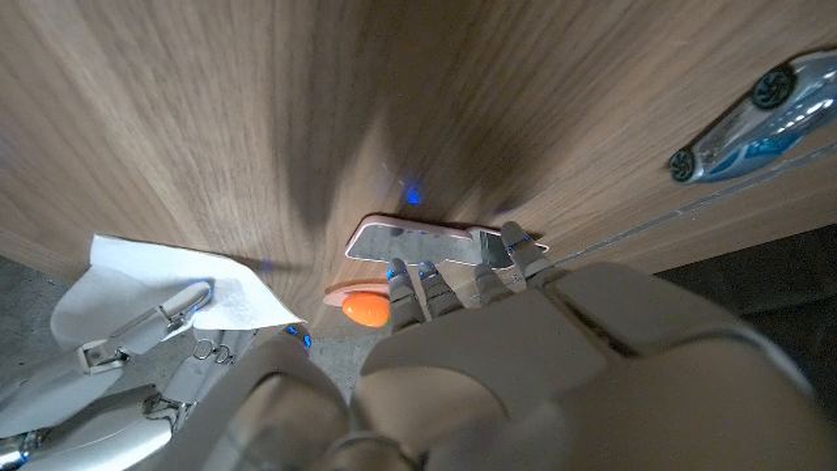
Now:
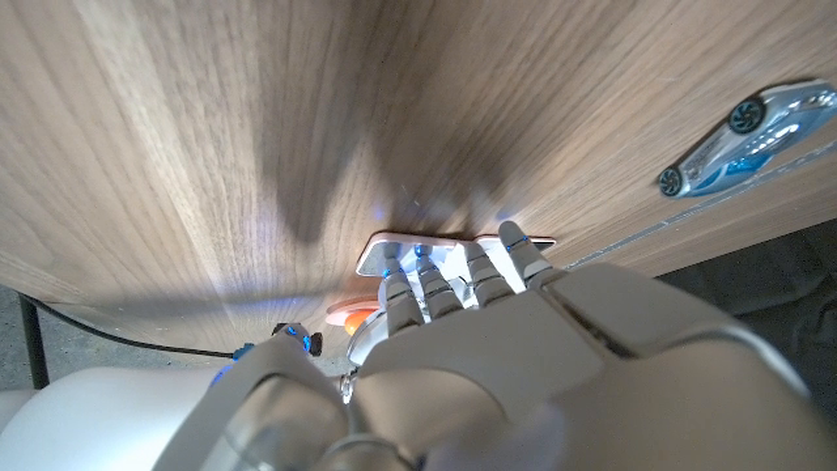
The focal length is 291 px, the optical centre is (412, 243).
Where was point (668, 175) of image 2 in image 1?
[681, 159]
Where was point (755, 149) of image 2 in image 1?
[780, 128]
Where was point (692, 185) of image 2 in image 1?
[706, 169]
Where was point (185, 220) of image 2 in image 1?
[161, 194]
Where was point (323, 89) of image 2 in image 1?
[278, 51]
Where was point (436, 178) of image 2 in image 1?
[418, 156]
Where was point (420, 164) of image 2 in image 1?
[399, 139]
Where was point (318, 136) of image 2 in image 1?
[282, 106]
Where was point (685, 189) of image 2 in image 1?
[699, 173]
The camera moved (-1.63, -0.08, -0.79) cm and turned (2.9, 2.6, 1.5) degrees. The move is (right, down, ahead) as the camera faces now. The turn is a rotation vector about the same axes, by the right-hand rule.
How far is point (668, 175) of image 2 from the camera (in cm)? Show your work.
Match in image 1: (681, 159)
Lens distortion: small
With the camera's turn undone = (681, 159) rotated by (-2.9, -2.6, -1.5) degrees = (652, 171)
Shift in x = 652 - 668 = -16 px
Pixels from centre = 652 - 412 = 240 px
Depth = (focal length · move right - pixels from centre · move ahead) / shift = (291 · (-1.63) - 240 · (-0.79)) / (-16) = (-474.33 - (-189.6)) / (-16) = -284.73 / (-16) = 17.8 cm
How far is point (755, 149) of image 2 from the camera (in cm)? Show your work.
Match in image 1: (780, 128)
Lens distortion: small, but non-square pixels can throw off triangulation
Estimated depth ≈ 13.7 cm
